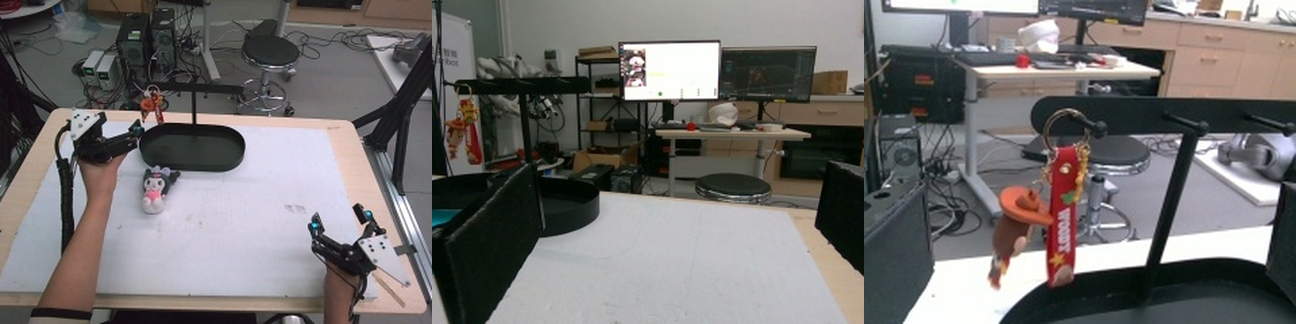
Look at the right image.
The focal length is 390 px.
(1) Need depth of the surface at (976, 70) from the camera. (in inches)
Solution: 50 inches.
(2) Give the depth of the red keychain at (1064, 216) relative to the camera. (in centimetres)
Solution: 26 centimetres.
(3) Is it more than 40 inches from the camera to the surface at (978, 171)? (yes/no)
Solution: Yes.
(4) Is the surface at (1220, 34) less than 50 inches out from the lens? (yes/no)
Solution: No.
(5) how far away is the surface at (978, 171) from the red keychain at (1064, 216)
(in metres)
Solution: 1.88 metres.
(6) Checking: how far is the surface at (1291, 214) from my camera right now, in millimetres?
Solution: 92 millimetres.
